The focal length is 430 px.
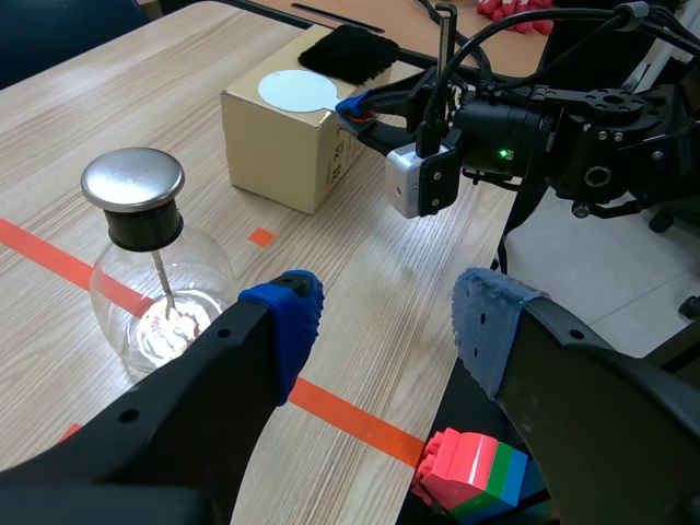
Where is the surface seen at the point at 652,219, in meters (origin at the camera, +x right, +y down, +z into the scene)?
(1.111, -0.193, 1.580)

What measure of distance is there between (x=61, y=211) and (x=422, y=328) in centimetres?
34.9

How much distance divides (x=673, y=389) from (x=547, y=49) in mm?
873

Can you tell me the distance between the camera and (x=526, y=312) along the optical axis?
10.9 cm

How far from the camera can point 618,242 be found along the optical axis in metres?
1.512

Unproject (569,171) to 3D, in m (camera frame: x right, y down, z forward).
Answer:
(0.141, -0.065, 0.278)

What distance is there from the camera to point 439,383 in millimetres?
336

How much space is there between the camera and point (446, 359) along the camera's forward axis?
350 millimetres

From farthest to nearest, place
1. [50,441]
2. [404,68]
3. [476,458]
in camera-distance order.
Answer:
[404,68] > [50,441] > [476,458]

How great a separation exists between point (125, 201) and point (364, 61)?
29.4 cm

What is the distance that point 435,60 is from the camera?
0.663m

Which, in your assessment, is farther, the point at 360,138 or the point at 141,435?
the point at 360,138

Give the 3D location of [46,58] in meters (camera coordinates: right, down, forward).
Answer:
(-0.399, -0.277, 0.553)

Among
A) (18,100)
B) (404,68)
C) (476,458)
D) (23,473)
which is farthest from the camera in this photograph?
(404,68)

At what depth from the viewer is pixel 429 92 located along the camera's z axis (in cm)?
29.8

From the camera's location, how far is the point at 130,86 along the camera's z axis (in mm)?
535

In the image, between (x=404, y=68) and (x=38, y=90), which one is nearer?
(x=38, y=90)

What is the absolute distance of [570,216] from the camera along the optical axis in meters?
1.569

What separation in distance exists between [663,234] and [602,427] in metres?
1.849

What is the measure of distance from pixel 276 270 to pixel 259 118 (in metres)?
0.133

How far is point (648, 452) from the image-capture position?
7.3 centimetres

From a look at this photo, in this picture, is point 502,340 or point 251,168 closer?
point 502,340

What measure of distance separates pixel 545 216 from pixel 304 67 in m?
1.365
